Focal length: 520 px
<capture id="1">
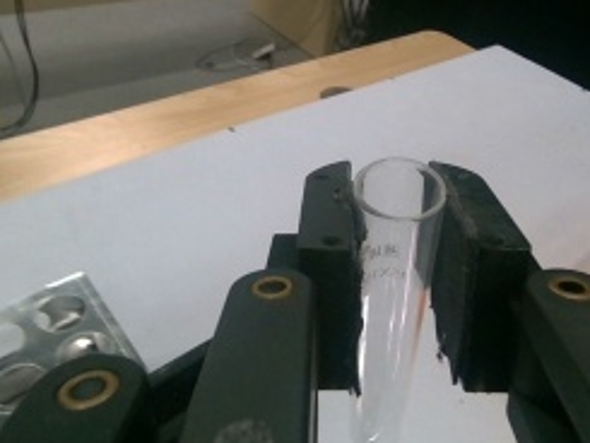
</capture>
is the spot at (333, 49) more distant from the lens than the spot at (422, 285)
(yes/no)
yes
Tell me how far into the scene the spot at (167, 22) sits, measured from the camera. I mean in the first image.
roughly 2.16 metres
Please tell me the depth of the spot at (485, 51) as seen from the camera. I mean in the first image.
roughly 0.62 metres
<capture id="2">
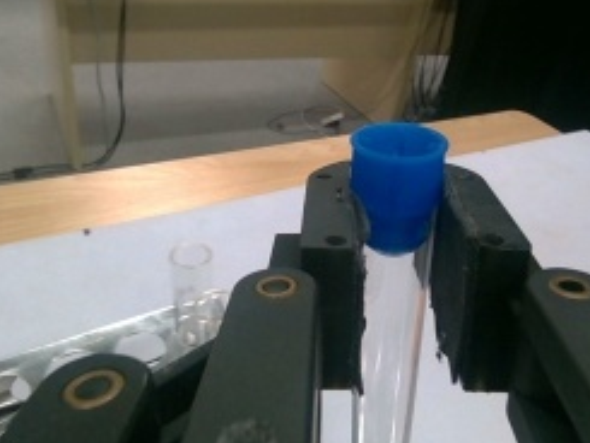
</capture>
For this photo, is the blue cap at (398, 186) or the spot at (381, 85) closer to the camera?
the blue cap at (398, 186)
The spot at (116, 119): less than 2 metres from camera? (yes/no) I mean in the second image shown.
yes
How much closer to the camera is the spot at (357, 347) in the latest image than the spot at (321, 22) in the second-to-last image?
1.85 metres
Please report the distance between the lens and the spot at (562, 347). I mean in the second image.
roughly 0.06 metres
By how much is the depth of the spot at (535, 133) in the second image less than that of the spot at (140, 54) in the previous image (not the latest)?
1.29 metres
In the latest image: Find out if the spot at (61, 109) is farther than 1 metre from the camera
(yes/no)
yes
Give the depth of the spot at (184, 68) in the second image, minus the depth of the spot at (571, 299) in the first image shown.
2.26 metres
